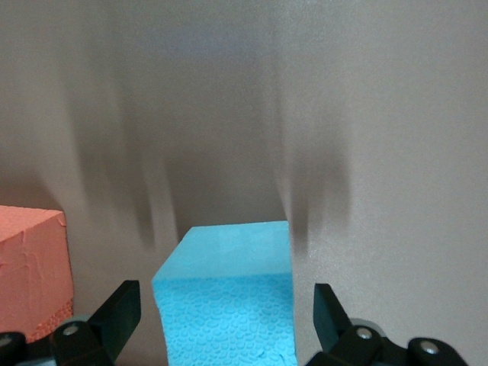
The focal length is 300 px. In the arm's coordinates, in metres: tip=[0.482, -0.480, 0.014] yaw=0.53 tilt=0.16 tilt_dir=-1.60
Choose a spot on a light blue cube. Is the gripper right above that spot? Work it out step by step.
Light blue cube: pixel (226, 296)
Where the gripper would land: (227, 298)
Error right in the picture ≈ 0.006 m
Error up in the picture ≈ 0.026 m
Picture right, in the arm's axes = (cos(yaw), sin(yaw)) = (cos(0.53), sin(0.53)) = (0.863, 0.506)
Picture up, in the arm's axes = (-sin(yaw), cos(yaw)) = (-0.506, 0.863)
Move = error right * picture right + error up * picture up = 0.006 * (0.863, 0.506) + 0.026 * (-0.506, 0.863) = (-0.008, 0.025) m
Goal = tip + move = (0.482, -0.480) + (-0.008, 0.025) = (0.474, -0.455) m
Distance to move = sqrt((-0.008)^2 + 0.025^2) = 0.026 m
Lined up (within 0.02 m)? 0.026 >= 0.02, so no
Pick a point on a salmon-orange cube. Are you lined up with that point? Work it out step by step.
Salmon-orange cube: pixel (30, 267)
Where the gripper would land: (227, 298)
Error right in the picture ≈ -0.110 m
Error up in the picture ≈ 0.017 m
Picture right, in the arm's axes = (cos(yaw), sin(yaw)) = (cos(0.53), sin(0.53)) = (0.863, 0.506)
Picture up, in the arm's axes = (-sin(yaw), cos(yaw)) = (-0.506, 0.863)
Move = error right * picture right + error up * picture up = -0.110 * (0.863, 0.506) + 0.017 * (-0.506, 0.863) = (-0.104, -0.041) m
Goal = tip + move = (0.482, -0.480) + (-0.104, -0.041) = (0.378, -0.521) m
Distance to move = sqrt((-0.104)^2 + (-0.041)^2) = 0.112 m
Lined up (within 0.02 m)? 0.112 >= 0.02, so no
